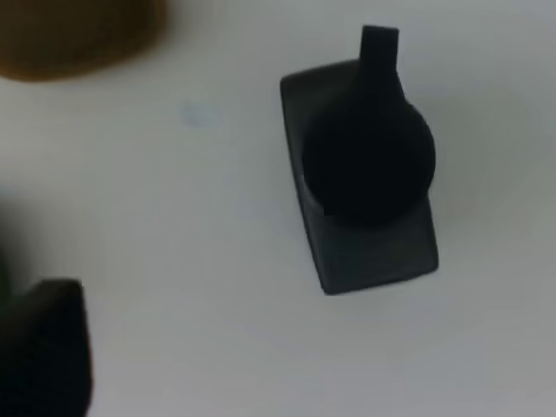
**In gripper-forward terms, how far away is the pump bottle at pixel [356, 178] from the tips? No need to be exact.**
6 centimetres.

